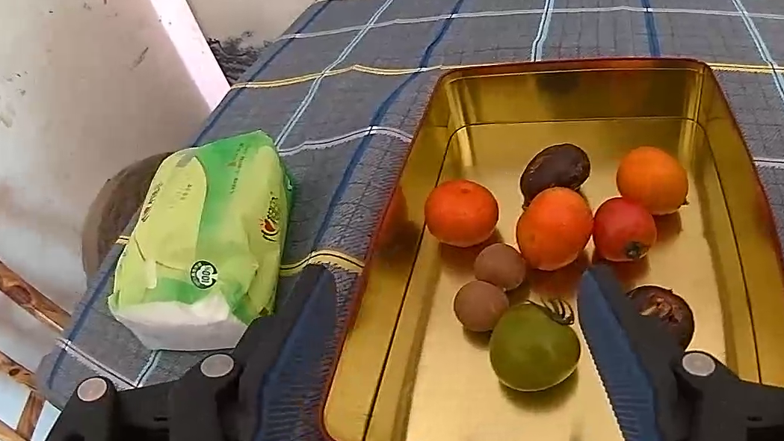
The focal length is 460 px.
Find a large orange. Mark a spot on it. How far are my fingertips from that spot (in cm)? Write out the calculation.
Where the fingertips would meet: pixel (455, 275), depth ≈ 13.1 cm
Large orange: pixel (556, 222), depth ≈ 21.0 cm
Forward = object depth − fingertip depth = 21.0 − 13.1 = 7.9 cm
Right of the fingertips ≈ 4.7 cm
Down from the fingertips ≈ -0.4 cm
Total distance = √(forward² + right² + down²) = √(7.9² + 4.7² + (-0.4)²) = 9.2 cm
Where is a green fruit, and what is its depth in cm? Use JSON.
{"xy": [535, 344], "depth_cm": 17.1}
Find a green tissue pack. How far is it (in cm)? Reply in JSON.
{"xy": [199, 262], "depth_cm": 21.8}
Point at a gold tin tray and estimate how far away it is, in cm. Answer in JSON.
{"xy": [415, 398], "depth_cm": 19.2}
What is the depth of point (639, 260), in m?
0.223
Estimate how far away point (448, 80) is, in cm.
29.9
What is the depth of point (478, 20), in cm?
46.8
